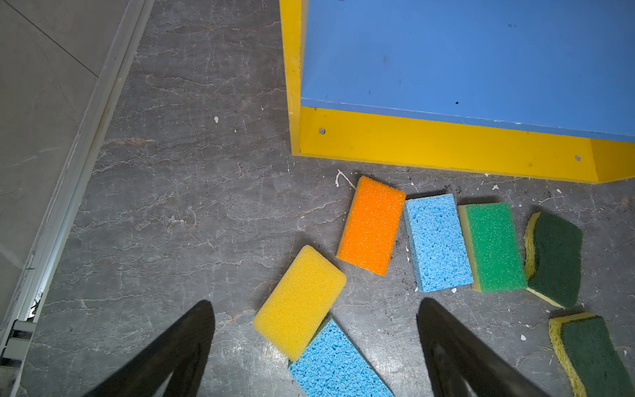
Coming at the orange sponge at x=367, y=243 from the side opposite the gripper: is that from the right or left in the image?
Right
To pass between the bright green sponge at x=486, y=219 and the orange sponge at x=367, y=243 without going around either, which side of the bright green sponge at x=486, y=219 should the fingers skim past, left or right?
Left
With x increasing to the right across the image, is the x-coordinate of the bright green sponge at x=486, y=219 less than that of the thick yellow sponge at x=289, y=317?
No
